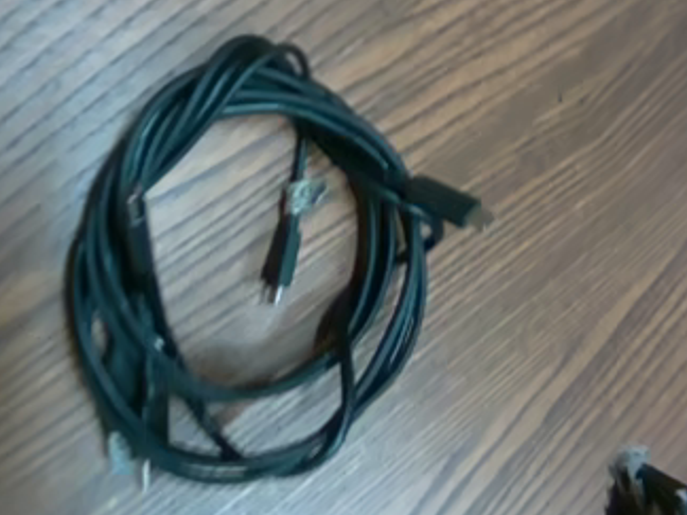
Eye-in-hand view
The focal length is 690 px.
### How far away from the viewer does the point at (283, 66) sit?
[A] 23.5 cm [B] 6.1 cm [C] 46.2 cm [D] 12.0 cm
[A]

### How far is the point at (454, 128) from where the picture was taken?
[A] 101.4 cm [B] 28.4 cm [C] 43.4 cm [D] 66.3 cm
[B]

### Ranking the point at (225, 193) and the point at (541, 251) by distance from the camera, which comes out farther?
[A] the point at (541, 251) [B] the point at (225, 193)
[A]

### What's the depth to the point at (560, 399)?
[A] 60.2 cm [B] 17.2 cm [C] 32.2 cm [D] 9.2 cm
[C]

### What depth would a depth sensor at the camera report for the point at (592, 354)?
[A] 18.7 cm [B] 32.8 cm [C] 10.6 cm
[B]

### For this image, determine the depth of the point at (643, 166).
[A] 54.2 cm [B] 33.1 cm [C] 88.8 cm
[B]

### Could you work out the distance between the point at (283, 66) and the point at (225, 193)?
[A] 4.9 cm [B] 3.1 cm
[A]

